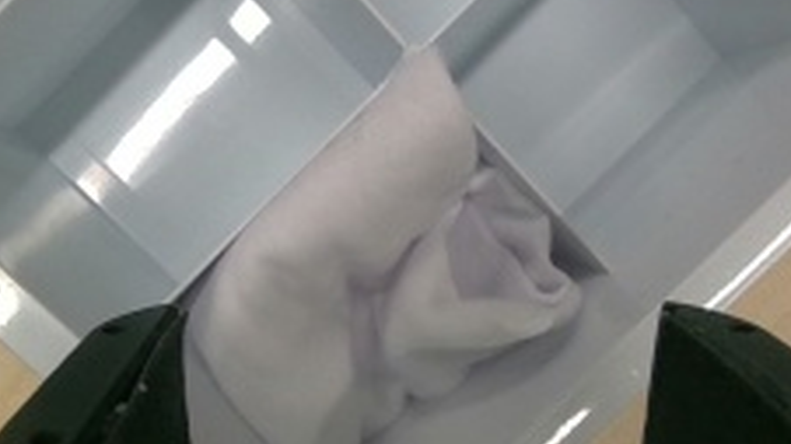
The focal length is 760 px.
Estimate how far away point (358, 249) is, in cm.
14.6
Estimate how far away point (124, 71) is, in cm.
19.5
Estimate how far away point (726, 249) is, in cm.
12.8
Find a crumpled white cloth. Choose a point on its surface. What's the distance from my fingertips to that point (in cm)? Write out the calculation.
Where the fingertips would meet: at (408, 358), depth ≈ 11.4 cm
Crumpled white cloth: at (372, 298), depth ≈ 15.5 cm
Forward = object depth - fingertip depth = 15.5 - 11.4 = 4.1 cm
Right of the fingertips ≈ -0.4 cm
Down from the fingertips ≈ -0.9 cm
Distance = √(forward² + right² + down²) = √(4.1² + (-0.4)² + (-0.9)²) = 4.2 cm
